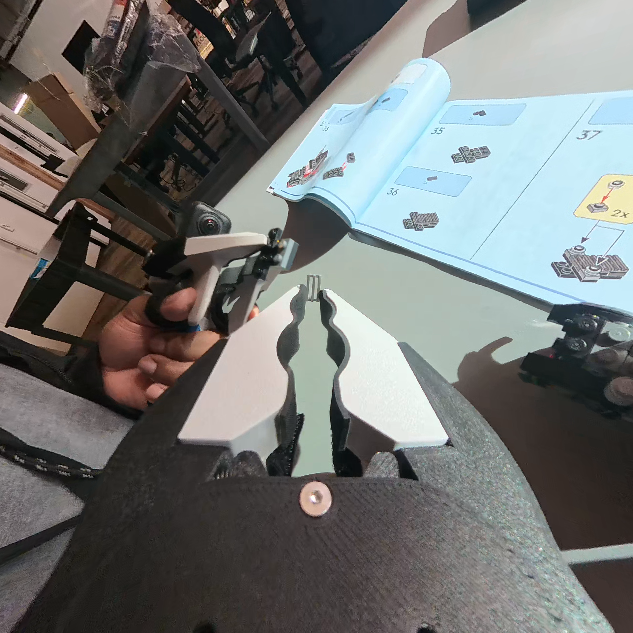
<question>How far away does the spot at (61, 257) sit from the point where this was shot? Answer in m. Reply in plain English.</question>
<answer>The spot at (61, 257) has a depth from the camera of 1.206 meters.</answer>
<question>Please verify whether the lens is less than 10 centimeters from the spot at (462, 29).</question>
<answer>no</answer>
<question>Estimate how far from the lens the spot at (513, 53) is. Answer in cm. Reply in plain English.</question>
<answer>Looking through the camera, the spot at (513, 53) is about 20.0 centimeters away.</answer>
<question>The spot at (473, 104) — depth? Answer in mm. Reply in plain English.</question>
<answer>Looking through the camera, the spot at (473, 104) is about 203 millimeters away.</answer>
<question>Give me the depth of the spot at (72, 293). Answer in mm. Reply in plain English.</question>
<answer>The depth of the spot at (72, 293) is 3512 millimeters.</answer>
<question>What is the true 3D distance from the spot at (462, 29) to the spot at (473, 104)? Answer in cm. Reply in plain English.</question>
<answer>The straight-line distance between the spot at (462, 29) and the spot at (473, 104) is 11.1 centimeters.</answer>
